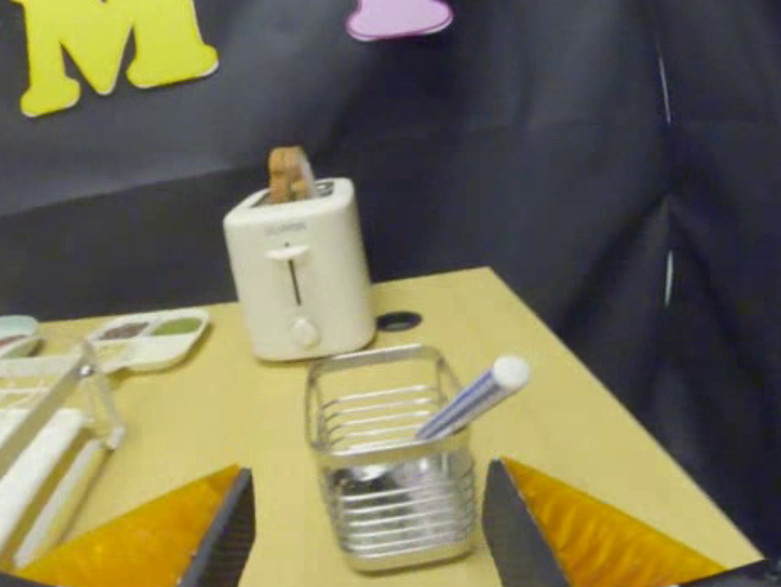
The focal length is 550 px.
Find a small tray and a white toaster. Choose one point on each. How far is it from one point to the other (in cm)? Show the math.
Small tray: at (144, 342), depth ≈ 58.9 cm
White toaster: at (294, 244), depth ≈ 47.8 cm
Offset in the image plane ≈ 23.4 cm
Depth offset = 58.9 − 47.8 = 11.1 cm
Distance = √(offset in the image plane² + depth offset²) = √(23.4² + 11.1²) = 25.9 cm
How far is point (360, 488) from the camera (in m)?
0.234
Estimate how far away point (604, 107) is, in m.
0.789
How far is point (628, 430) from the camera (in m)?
0.346
